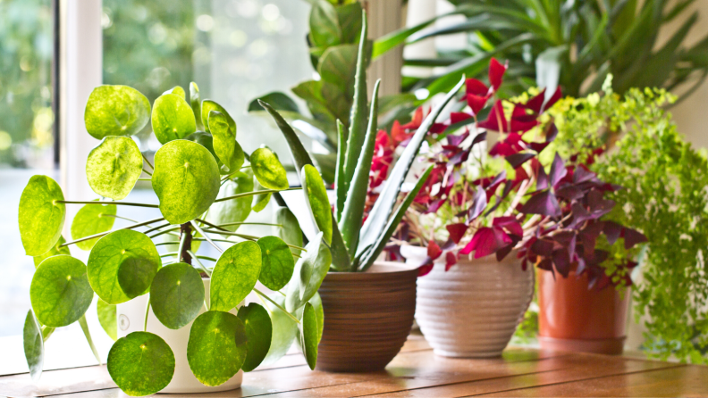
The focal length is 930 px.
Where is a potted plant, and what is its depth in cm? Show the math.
Position in the image: (358, 239)
Opposite edges: (361, 370), (364, 17)
Size in the image = sqrt((364 - 361)^2 + (370 - 17)^2) = 353 px
Physical size ≈ 41.9 cm
Depth = focal length * physical size / size in the image = 930 * 41.9 / 353 = 110.4 cm
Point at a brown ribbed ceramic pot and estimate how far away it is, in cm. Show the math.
Position in the image: (366, 317)
Opposite edges: (332, 371), (398, 266)
Size in the image = sqrt((398 - 332)^2 + (371 - 266)^2) = 124 px
Physical size ≈ 14.6 cm
Depth = focal length * physical size / size in the image = 930 * 14.6 / 124 = 109.5 cm
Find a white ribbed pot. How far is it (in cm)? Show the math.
Position in the image: (470, 302)
Opposite edges: (416, 302), (529, 303)
Size in the image = sqrt((529 - 416)^2 + (303 - 302)^2) = 113 px
Physical size ≈ 14.9 cm
Depth = focal length * physical size / size in the image = 930 * 14.9 / 113 = 122.6 cm
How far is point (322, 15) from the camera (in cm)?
163.1
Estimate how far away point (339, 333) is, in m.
1.086
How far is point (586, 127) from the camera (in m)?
1.350
